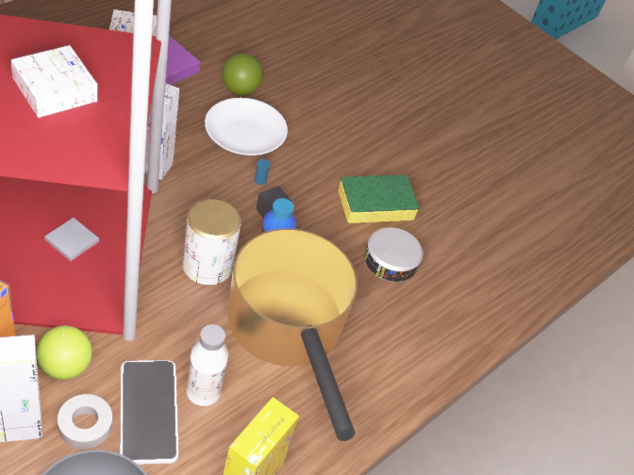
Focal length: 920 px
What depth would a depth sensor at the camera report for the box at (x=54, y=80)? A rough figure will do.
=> 1.1m
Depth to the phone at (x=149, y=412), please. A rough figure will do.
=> 1.2m
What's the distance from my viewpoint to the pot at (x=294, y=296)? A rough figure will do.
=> 1.3m
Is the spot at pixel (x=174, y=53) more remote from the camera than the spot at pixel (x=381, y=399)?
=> yes
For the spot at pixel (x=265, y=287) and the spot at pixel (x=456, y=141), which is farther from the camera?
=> the spot at pixel (x=456, y=141)
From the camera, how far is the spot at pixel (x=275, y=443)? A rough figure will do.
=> 1.0m
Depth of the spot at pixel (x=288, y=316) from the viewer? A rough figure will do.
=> 1.3m
